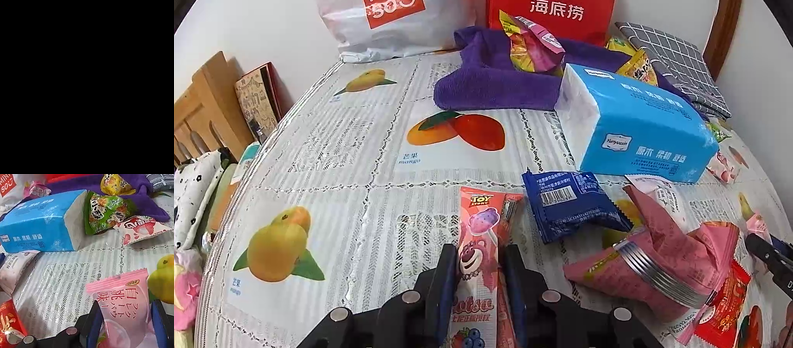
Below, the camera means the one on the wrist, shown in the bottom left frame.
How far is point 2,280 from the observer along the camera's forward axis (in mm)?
182

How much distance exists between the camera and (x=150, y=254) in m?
0.159

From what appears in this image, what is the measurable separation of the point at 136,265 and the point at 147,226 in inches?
2.18

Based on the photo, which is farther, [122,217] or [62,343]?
[122,217]

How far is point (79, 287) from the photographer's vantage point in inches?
6.03

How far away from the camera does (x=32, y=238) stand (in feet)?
0.674

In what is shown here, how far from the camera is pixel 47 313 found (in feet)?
0.460

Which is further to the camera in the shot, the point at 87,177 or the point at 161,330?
the point at 87,177

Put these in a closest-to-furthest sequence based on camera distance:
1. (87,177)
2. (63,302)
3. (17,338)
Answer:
(17,338) < (63,302) < (87,177)

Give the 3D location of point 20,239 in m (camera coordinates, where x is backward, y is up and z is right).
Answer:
(-0.214, 0.033, -0.106)

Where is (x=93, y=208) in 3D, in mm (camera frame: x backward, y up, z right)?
(-198, 73, 7)

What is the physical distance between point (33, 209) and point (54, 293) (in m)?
0.127

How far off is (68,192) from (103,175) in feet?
0.721

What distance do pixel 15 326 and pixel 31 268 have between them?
9.6 cm

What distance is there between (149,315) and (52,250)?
15.7 cm

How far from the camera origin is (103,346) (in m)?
0.091

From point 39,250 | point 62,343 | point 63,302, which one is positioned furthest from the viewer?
point 39,250

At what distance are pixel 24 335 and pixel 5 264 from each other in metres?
0.117

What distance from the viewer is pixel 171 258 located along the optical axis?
14.5 cm

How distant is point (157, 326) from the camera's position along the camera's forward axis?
0.076 m

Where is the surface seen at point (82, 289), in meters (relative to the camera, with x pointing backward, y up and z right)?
(-0.150, -0.029, -0.005)

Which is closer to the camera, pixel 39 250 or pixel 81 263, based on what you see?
pixel 81 263

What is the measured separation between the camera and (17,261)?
0.192 meters
